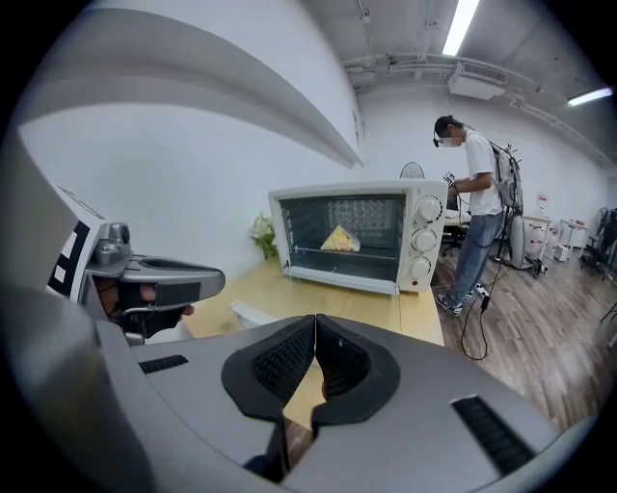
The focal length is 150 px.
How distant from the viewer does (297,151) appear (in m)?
0.793

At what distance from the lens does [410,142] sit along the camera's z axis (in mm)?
2017

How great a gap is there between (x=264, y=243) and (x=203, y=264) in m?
0.247

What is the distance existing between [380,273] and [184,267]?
39.1 cm

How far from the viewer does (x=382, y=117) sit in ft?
6.823

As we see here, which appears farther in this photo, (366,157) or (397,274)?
(366,157)

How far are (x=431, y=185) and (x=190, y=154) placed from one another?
0.598 metres

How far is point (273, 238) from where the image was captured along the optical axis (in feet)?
1.912

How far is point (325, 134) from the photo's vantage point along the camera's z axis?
101.8 cm

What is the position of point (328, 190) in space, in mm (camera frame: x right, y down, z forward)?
(35, -119, 304)

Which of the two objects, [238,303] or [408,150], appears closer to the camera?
[238,303]

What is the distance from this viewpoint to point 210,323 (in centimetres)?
28.3

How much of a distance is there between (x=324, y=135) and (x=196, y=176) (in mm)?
1080

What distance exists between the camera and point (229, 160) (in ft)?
1.417

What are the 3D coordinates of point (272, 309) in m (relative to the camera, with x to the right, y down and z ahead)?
(-0.097, 0.157, 0.330)

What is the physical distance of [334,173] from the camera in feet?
4.552
